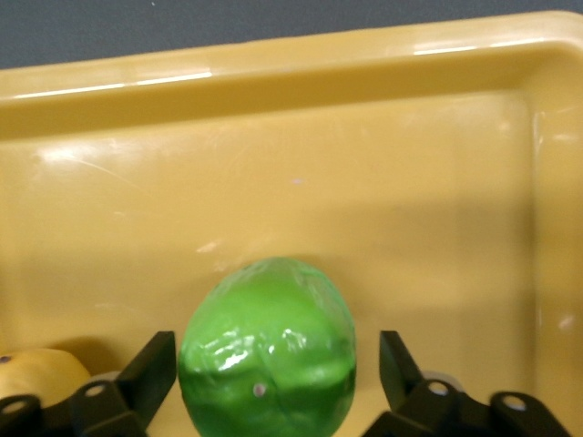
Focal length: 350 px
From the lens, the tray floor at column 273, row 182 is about 17.7 cm away.
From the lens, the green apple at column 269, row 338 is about 12.2 cm away.
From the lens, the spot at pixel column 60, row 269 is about 18.4 cm away.
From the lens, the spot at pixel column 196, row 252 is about 18.2 cm away.
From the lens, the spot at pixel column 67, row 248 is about 18.2 cm away.
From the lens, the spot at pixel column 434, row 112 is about 17.1 cm away.
